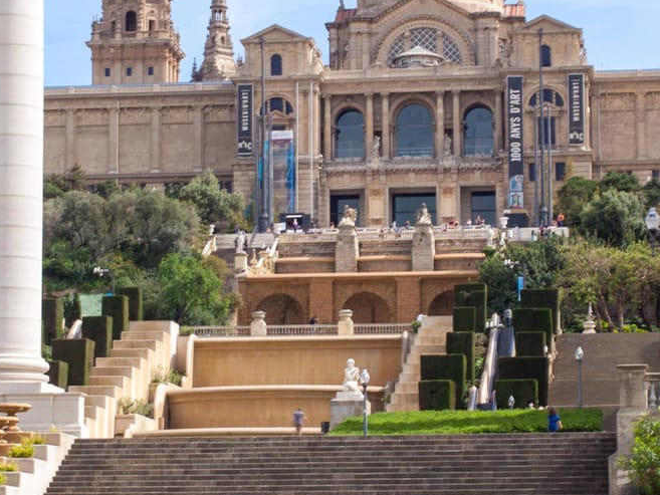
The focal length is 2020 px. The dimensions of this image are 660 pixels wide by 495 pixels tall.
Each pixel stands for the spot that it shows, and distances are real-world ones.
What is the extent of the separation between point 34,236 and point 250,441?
666 cm

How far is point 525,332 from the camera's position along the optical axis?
2421 inches

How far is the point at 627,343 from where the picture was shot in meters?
70.1

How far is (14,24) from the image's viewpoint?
141 ft

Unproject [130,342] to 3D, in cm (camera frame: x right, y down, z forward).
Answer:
(-609, 291, 6125)

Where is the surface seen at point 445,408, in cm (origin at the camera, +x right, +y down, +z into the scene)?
(317, 443, 5579)

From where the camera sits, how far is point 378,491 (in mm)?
37407

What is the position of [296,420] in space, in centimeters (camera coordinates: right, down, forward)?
(-90, 470, 5483)

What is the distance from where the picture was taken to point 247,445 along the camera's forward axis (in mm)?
40533

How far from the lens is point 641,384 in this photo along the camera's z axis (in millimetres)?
38610

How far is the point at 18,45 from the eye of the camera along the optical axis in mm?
42985

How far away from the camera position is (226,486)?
3814 centimetres

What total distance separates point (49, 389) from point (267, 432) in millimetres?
12810

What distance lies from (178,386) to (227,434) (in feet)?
34.3

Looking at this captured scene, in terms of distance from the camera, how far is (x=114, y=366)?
58151 millimetres

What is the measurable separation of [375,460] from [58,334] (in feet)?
105
